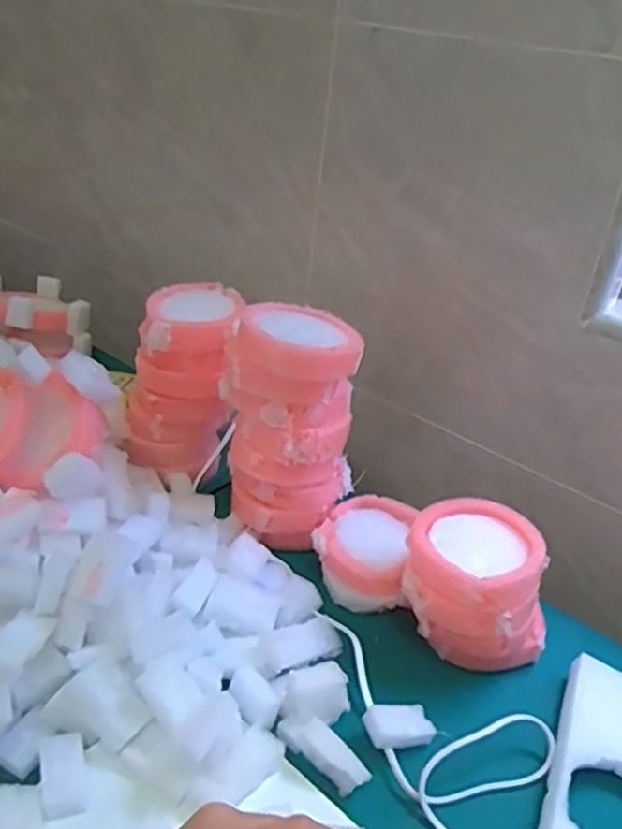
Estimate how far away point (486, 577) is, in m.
0.539
